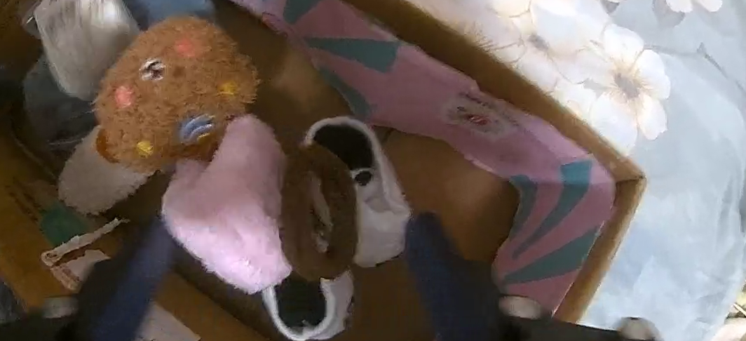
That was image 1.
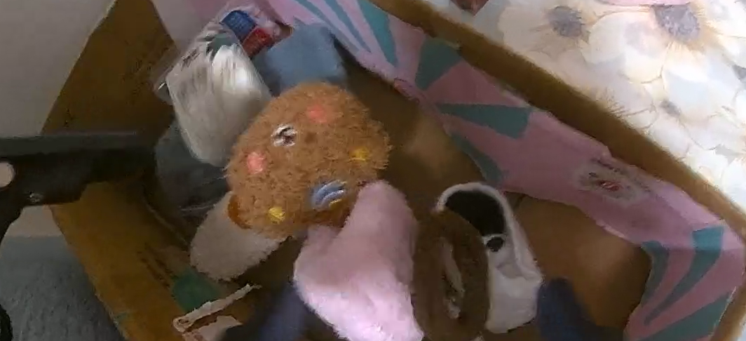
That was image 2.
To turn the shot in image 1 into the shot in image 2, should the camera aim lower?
no
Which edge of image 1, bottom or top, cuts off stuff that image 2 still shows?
top
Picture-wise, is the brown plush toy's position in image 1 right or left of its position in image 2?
left
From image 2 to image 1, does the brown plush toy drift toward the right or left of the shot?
left
